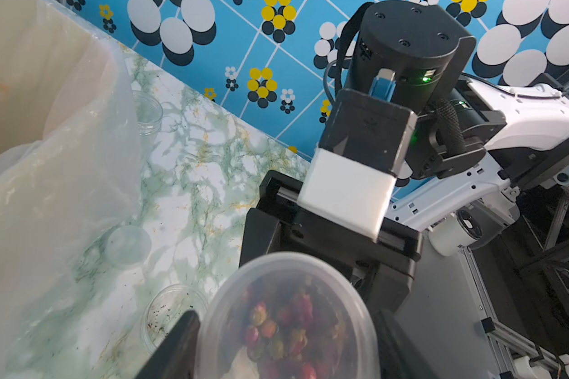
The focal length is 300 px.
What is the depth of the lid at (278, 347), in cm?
8.0
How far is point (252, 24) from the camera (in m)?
0.68
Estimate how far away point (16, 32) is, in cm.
25.4
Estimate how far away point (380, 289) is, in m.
0.16
